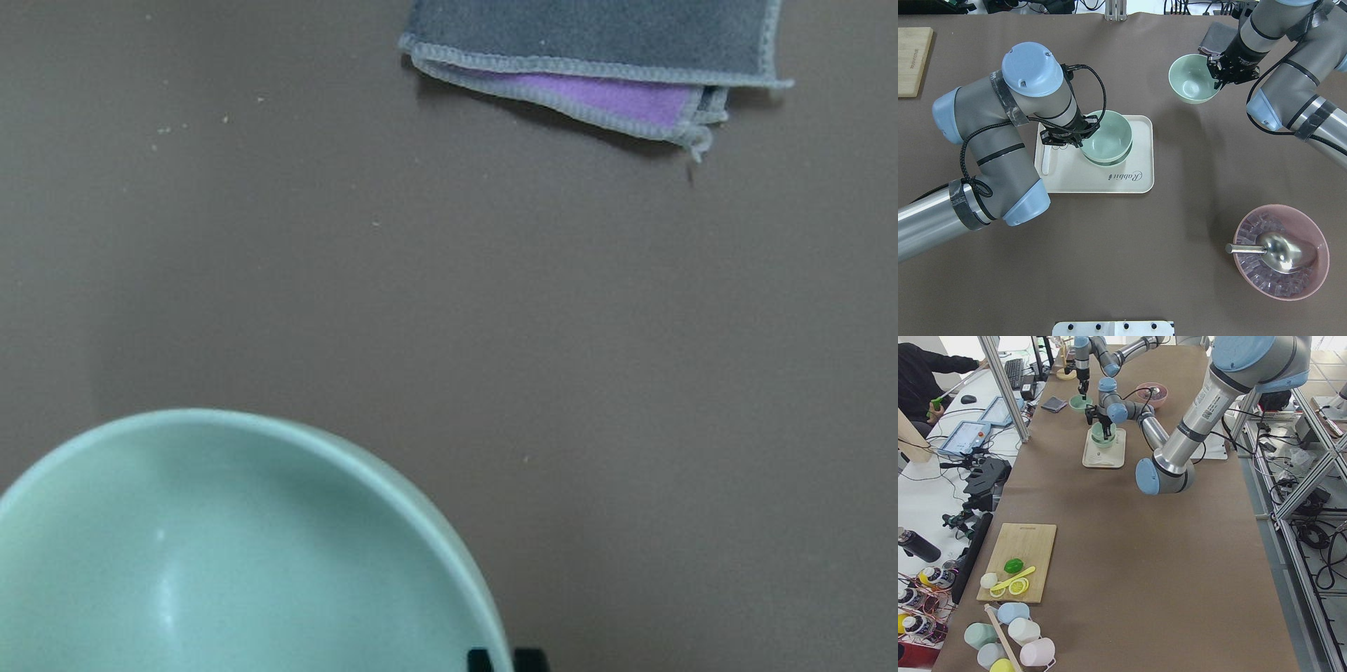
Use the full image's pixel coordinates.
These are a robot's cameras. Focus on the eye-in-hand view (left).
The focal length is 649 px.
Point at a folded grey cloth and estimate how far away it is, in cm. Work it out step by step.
Location: (590, 56)
Edge pixels: (444, 81), (792, 81)
Apparent span = 792 - 444 = 348 px
Actual span: about 12.5 cm
Depth = focal length * actual span / apparent span = 649 * 12.5 / 348 = 23.3 cm
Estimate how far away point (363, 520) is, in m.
0.20
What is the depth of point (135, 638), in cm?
19.5
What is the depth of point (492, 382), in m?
0.25
